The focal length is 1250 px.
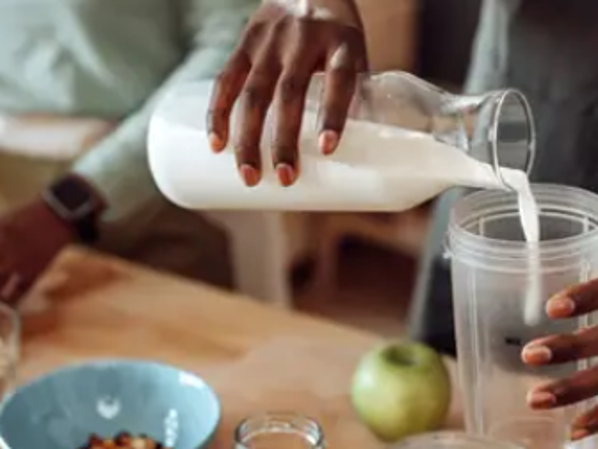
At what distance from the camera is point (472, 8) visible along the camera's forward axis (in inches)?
122

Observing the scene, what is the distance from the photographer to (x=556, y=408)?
93 cm

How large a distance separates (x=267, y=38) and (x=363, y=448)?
1.24ft

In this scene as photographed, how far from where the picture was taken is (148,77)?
1.60 metres

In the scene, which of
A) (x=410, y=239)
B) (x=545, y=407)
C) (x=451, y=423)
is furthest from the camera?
(x=410, y=239)

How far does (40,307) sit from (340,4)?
21.8 inches

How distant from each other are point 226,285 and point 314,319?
0.42m

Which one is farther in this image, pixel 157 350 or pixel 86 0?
pixel 86 0

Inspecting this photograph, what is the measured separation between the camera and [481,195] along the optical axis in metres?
0.95

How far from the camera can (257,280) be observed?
5.84 ft

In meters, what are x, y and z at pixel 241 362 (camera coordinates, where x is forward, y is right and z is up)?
(1.28, -0.06, -0.14)

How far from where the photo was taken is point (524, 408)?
101cm

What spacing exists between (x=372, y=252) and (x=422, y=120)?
8.21 ft

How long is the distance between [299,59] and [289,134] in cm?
8

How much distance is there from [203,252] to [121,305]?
1.09 feet

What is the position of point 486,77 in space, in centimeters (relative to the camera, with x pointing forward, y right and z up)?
(142, 21, 17)

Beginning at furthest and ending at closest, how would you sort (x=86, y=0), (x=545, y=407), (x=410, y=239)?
1. (x=410, y=239)
2. (x=86, y=0)
3. (x=545, y=407)

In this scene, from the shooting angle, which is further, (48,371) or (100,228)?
(100,228)

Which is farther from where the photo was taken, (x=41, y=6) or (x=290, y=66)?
(x=41, y=6)

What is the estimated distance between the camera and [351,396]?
1200 mm

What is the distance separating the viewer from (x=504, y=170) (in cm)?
93

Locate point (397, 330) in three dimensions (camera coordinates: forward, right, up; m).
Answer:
(2.99, 0.24, -0.25)

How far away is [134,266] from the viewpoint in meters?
1.52
